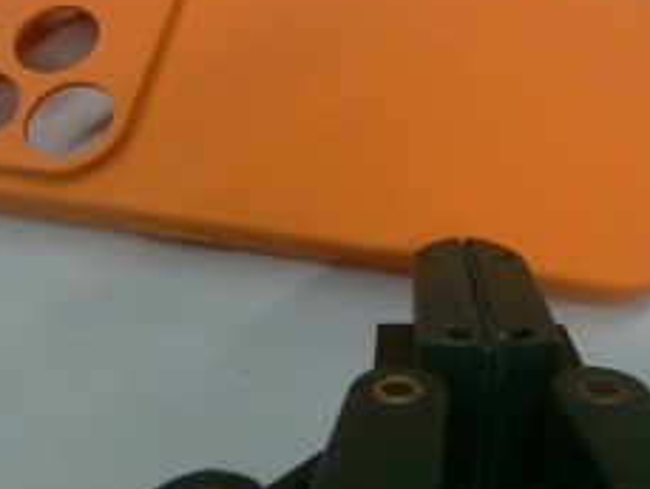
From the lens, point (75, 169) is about 120 millimetres away.
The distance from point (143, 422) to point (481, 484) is 65 millimetres.
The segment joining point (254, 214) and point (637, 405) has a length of 75 millimetres.
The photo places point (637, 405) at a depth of 59 millimetres.
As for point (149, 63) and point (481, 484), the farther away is point (149, 63).
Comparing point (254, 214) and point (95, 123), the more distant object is point (95, 123).
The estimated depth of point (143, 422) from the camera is 112 millimetres.
